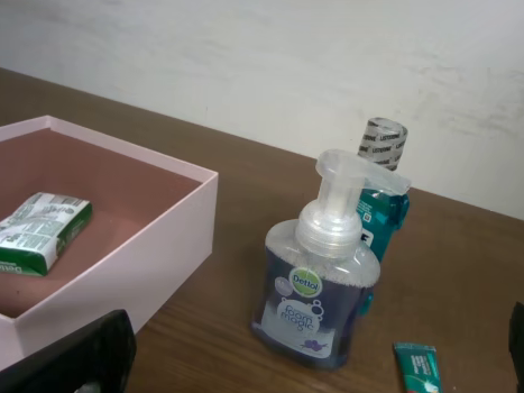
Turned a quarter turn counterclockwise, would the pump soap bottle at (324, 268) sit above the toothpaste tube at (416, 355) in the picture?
no

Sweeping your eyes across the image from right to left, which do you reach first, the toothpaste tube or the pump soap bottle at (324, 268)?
the toothpaste tube

